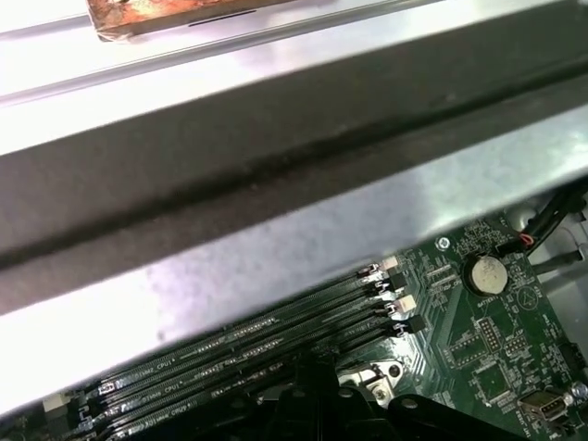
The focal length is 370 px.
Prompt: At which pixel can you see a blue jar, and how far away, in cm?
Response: There isn't a blue jar in this view.

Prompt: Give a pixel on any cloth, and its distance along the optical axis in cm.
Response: I can't see the cloth here.

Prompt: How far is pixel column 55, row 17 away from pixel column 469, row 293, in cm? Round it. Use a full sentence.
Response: The distance from pixel column 55, row 17 to pixel column 469, row 293 is 28 cm.

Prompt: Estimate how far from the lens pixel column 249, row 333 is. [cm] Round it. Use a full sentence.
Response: Judging by eye, pixel column 249, row 333 is 17 cm from the camera.

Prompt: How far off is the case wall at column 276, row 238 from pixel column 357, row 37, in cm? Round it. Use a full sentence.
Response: The estimated distance from the case wall at column 276, row 238 to pixel column 357, row 37 is 25 cm.

